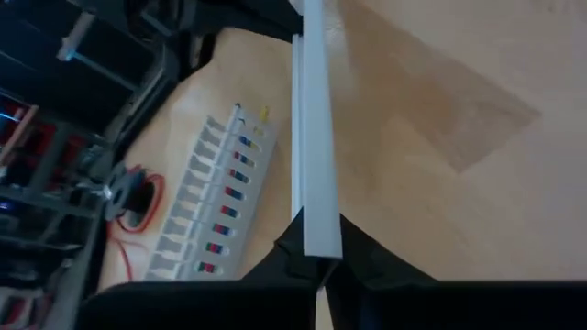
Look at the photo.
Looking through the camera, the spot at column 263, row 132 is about 25.1 cm away.
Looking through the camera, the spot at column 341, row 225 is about 8.7 cm away.
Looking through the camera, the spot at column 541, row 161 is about 12.4 cm away.
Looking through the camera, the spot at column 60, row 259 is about 314.4 cm away.
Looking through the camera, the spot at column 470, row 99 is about 15.7 cm away.
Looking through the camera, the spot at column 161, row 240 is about 23.2 cm away.
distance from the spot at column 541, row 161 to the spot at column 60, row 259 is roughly 411.6 cm
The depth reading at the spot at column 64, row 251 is 311.6 cm.
